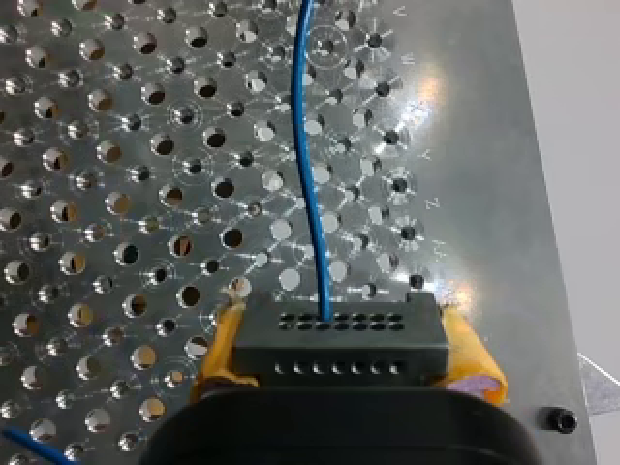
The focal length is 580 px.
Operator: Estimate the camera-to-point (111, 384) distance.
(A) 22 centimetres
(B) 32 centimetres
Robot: A
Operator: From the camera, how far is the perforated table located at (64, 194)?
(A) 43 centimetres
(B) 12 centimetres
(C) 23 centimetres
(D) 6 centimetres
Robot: C
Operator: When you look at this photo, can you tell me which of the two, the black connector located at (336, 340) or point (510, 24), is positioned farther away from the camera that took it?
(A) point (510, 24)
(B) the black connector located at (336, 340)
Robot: A
